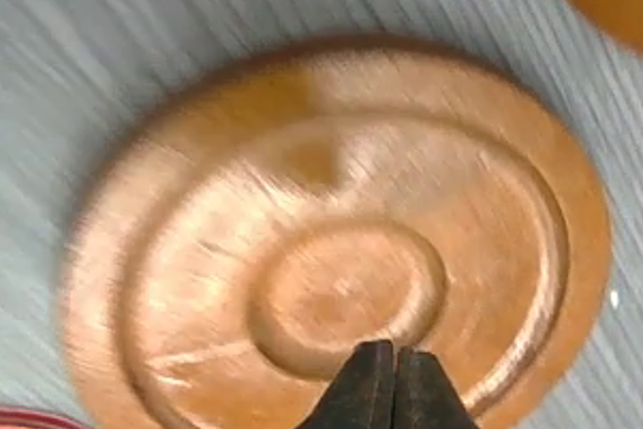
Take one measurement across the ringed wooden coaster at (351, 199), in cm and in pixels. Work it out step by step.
True span ≈ 10.5 cm
Opposite edges: (63, 306), (604, 200)
Span in pixels = √((604 − 63)² + (306 − 200)²) = 551 px
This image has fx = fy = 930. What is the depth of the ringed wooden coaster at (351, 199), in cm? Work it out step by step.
Depth = focal length × true span / span in pixels = 930 × 10.5 / 551 = 17.7 cm
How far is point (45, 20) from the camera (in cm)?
14.5
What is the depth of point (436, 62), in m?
0.158
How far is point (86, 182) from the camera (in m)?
0.162
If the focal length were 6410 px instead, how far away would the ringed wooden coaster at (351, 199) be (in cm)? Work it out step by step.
Depth = focal length × true span / span in pixels = 6410 × 10.5 / 551 = 122.2 cm
